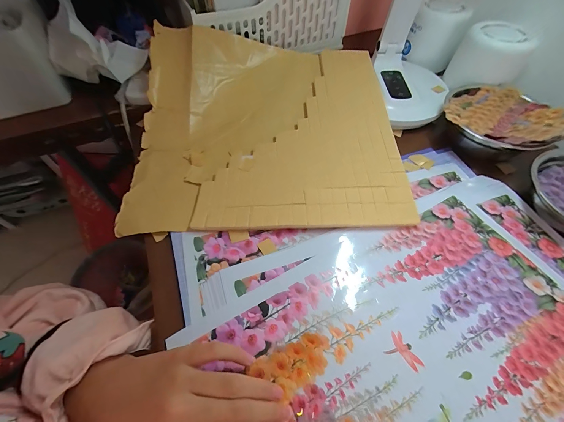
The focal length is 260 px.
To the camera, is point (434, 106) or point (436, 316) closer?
point (436, 316)

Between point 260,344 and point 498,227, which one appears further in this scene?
point 498,227

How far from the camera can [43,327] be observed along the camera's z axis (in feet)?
0.765

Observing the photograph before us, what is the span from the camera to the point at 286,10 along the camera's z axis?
390 millimetres

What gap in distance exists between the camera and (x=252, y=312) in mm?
232

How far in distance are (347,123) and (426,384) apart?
0.963 feet

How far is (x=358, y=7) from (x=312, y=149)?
32.2 centimetres

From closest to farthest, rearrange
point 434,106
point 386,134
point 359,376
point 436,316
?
point 359,376
point 436,316
point 386,134
point 434,106

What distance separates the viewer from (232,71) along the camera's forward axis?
36.8 cm

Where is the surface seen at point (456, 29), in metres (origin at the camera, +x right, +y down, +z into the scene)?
(0.276, -0.288, 0.415)

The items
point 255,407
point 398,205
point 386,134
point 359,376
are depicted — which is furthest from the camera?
point 386,134

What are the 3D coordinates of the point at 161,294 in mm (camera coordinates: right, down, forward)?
(-116, 80, 253)

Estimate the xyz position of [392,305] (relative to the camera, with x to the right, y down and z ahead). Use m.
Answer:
(0.100, 0.086, 0.237)

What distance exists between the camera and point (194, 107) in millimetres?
355

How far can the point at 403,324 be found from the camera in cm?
22.7

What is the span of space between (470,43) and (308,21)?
23.9 centimetres

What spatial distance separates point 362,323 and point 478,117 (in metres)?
0.301

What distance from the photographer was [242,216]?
0.277 meters

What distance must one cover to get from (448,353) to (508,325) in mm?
63

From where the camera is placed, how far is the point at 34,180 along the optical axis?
2.879 ft

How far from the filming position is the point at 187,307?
9.32 inches

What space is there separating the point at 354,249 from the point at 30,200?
117.4 centimetres

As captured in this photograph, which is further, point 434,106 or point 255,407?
point 434,106
